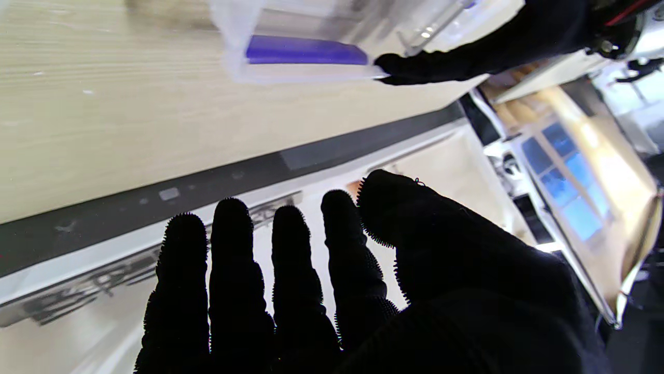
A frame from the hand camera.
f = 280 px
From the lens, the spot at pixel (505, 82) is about 1.45 m away.
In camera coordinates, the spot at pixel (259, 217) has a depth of 0.51 m.
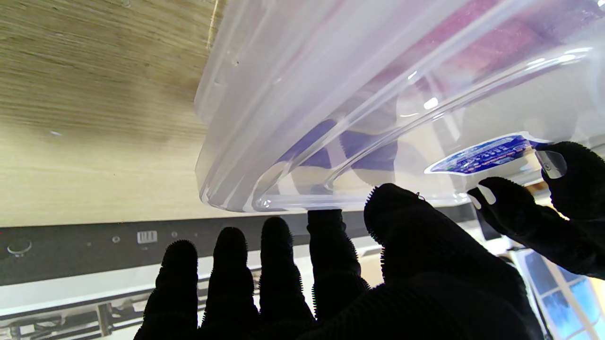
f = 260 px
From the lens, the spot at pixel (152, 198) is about 0.29 m away.
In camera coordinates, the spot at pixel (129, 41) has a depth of 0.11 m.
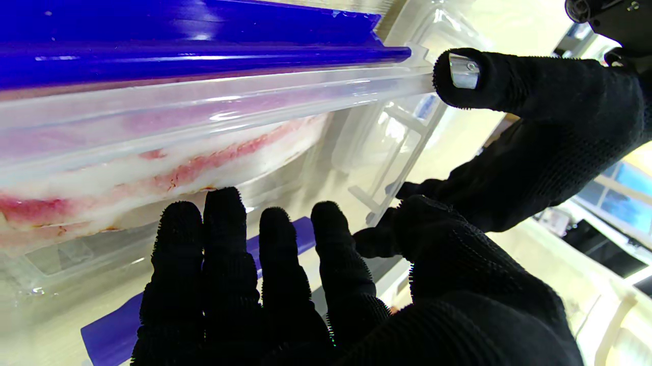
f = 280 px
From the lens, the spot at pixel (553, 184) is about 0.13 m away.
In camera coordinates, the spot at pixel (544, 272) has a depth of 0.68 m.
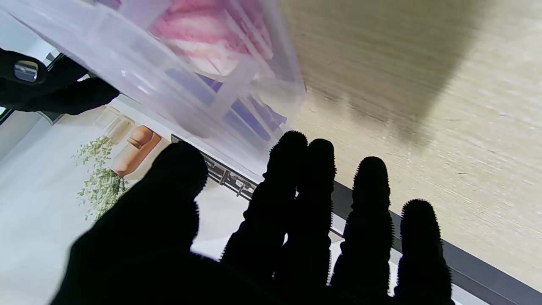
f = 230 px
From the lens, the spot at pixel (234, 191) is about 0.53 m away.
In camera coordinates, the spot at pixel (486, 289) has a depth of 0.38 m.
